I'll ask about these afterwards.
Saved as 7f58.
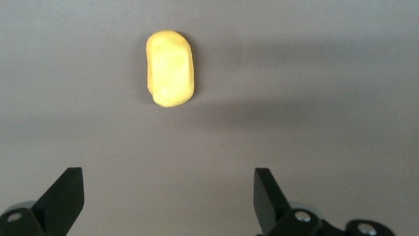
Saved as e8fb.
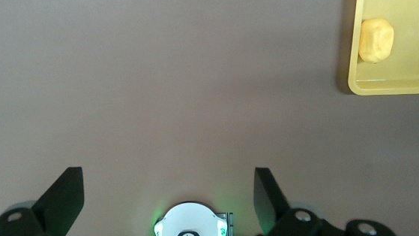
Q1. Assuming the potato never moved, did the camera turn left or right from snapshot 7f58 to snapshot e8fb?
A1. left

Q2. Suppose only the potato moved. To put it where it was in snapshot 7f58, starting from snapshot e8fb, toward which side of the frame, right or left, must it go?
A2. left

